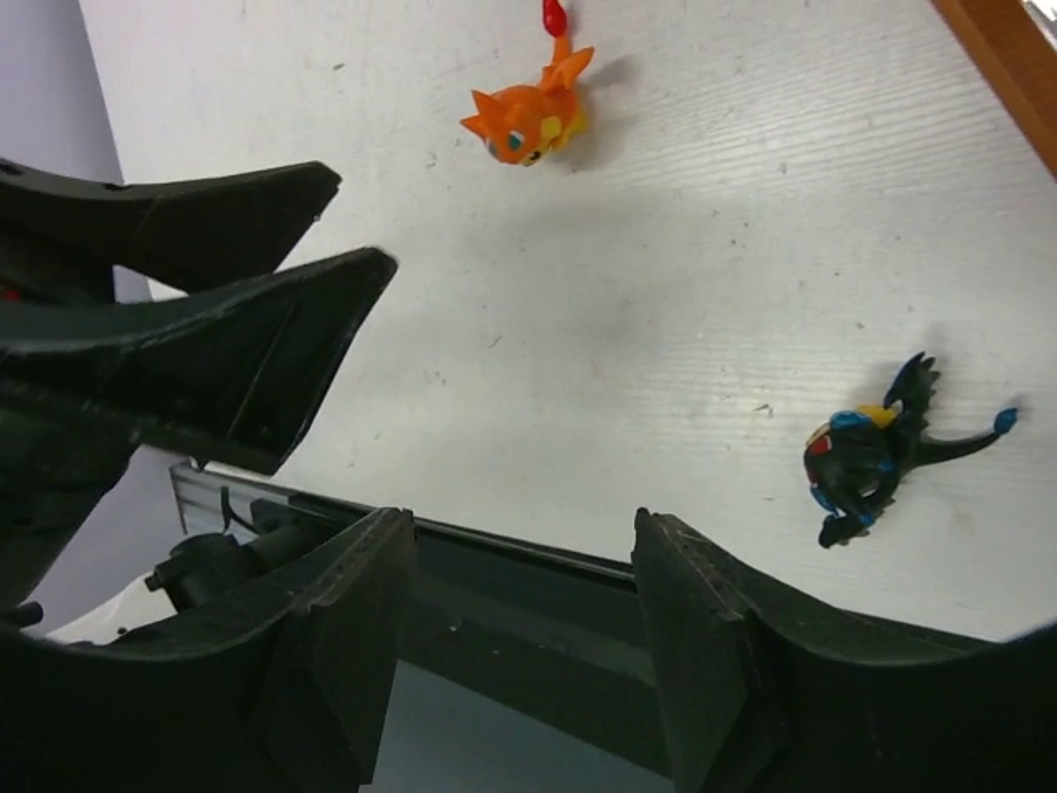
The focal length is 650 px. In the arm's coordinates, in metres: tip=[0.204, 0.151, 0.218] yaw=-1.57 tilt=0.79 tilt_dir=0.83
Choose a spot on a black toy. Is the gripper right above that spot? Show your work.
Black toy: at (867, 446)
Spot straight below the gripper: (789, 305)
Error right in the image: about 0.052 m
Error up in the image: about -0.042 m
Image right, in the arm's axes = (cos(yaw), sin(yaw)) = (cos(-1.57), sin(-1.57)) = (0.001, -1.000)
Image up, in the arm's axes = (-sin(yaw), cos(yaw)) = (1.000, 0.001)
Move = error right * image right + error up * image up = 0.052 * (0.001, -1.000) + (-0.042) * (1.000, 0.001) = (-0.042, -0.052) m
New position = tip + move = (0.204, 0.151) + (-0.042, -0.052) = (0.162, 0.099) m
Length of the move = sqrt((-0.042)^2 + (-0.052)^2) = 0.067 m
Lined up (within 0.02 m)? 0.067 >= 0.02, so no
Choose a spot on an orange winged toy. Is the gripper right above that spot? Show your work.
Orange winged toy: at (522, 123)
Spot straight below the gripper: (789, 305)
Error right in the image: about -0.126 m
Error up in the image: about 0.082 m
Image right, in the arm's axes = (cos(yaw), sin(yaw)) = (cos(-1.57), sin(-1.57)) = (0.001, -1.000)
Image up, in the arm's axes = (-sin(yaw), cos(yaw)) = (1.000, 0.001)
Move = error right * image right + error up * image up = -0.126 * (0.001, -1.000) + 0.082 * (1.000, 0.001) = (0.082, 0.126) m
New position = tip + move = (0.204, 0.151) + (0.082, 0.126) = (0.286, 0.277) m
Length of the move = sqrt(0.082^2 + 0.126^2) = 0.150 m
Lined up (within 0.02 m)? 0.150 >= 0.02, so no
